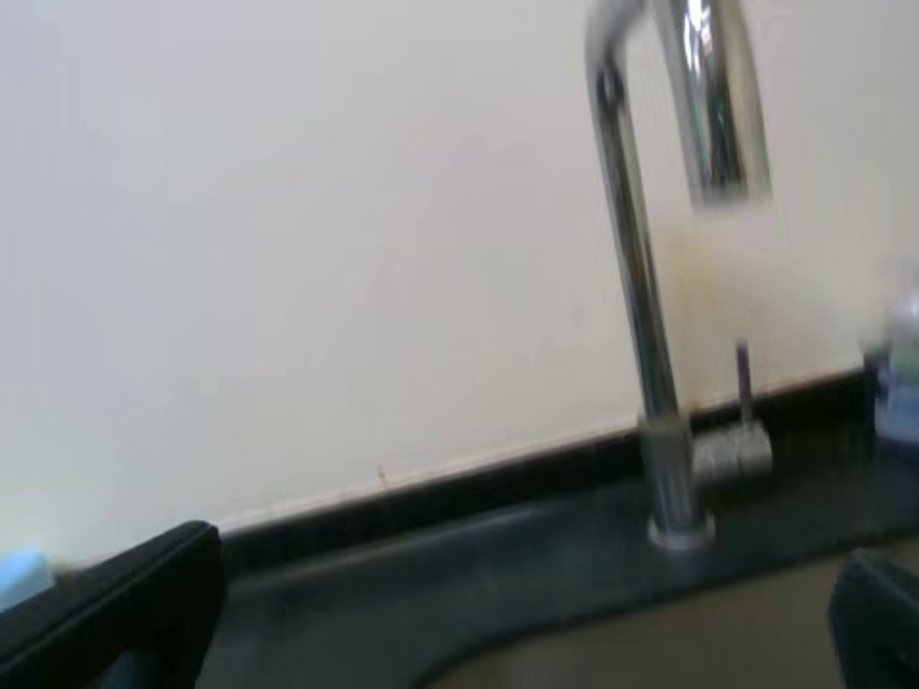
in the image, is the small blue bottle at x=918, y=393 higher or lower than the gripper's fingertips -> The small blue bottle at x=918, y=393 is higher in the image.
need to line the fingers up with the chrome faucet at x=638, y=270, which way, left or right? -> I'm going with right.
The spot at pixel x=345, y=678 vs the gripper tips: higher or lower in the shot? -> In the shot, the spot at pixel x=345, y=678 appears lower than the gripper tips.
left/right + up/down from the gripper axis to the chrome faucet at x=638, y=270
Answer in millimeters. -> Aligning the claw with the chrome faucet at x=638, y=270 in the gripper's own frame takes 64 mm to the right and 67 mm down.
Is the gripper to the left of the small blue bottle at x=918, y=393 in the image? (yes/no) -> Yes.
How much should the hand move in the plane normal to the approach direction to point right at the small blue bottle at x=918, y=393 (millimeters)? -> The gripper should go 274 mm to the right and 163 mm down.
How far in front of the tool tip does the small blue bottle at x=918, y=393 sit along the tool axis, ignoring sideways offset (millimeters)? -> 315 mm or so.
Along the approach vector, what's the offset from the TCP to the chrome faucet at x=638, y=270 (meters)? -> Roughly 0.305 m ahead of the tips.
